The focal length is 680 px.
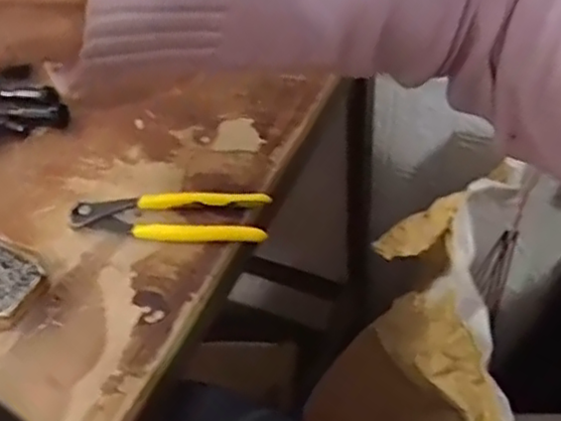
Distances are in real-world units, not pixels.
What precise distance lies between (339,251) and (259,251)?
147 millimetres

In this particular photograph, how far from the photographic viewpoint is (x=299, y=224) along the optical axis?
3.777 ft

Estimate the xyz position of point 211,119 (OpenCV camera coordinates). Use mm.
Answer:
(-64, -85, 633)

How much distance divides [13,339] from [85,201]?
5.26 inches

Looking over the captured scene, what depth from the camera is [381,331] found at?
0.68 meters

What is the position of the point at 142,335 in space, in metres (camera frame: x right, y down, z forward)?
(-0.101, 0.091, 0.493)

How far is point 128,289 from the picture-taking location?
518 millimetres

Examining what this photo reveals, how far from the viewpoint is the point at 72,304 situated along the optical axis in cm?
51.8

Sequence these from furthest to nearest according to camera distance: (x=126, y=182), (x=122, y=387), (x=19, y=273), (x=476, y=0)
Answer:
(x=126, y=182) → (x=19, y=273) → (x=122, y=387) → (x=476, y=0)

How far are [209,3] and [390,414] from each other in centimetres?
59.7

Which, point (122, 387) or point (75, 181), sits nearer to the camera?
point (122, 387)

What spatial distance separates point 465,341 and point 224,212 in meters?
0.23

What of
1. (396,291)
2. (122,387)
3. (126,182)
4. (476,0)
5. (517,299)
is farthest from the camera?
(396,291)

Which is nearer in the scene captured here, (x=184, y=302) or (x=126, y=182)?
(x=184, y=302)

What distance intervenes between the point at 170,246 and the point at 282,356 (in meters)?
0.80

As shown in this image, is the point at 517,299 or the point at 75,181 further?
the point at 517,299

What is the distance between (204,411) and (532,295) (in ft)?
2.00

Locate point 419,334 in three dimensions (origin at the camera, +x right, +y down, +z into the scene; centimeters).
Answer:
(13.1, 11.6, 64.3)

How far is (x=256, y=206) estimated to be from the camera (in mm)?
554

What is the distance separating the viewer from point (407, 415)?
2.356 feet

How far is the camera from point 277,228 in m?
1.17

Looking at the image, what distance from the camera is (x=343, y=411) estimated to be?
78.1 cm

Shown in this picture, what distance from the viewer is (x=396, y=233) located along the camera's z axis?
2.160 feet
